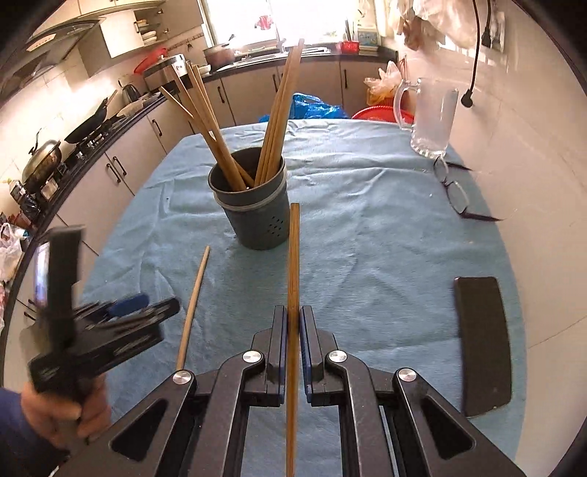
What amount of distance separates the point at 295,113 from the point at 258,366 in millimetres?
919

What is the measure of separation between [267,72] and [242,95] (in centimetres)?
22.8

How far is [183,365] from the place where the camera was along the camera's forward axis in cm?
20.7

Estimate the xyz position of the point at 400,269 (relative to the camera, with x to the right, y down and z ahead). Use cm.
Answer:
(12.8, 1.9, 23.8)

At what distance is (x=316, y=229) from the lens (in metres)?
0.288

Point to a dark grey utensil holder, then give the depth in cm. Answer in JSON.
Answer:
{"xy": [253, 209], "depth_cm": 21.8}

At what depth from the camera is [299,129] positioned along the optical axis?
1.478 ft

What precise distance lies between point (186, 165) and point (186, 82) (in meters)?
1.281

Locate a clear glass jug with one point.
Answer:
(429, 114)

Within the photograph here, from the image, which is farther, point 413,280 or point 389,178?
point 389,178

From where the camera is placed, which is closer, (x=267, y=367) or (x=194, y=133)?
(x=267, y=367)

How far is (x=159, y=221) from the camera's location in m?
0.347

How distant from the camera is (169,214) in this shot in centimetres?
35.3

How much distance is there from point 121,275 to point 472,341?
0.491 m

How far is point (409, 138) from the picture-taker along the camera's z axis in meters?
0.394

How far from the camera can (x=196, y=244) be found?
302mm

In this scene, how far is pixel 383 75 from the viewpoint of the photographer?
76.0 centimetres

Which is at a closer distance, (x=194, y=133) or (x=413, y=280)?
(x=413, y=280)

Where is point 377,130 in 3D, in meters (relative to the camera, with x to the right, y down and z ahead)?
(0.195, -0.274, 0.420)
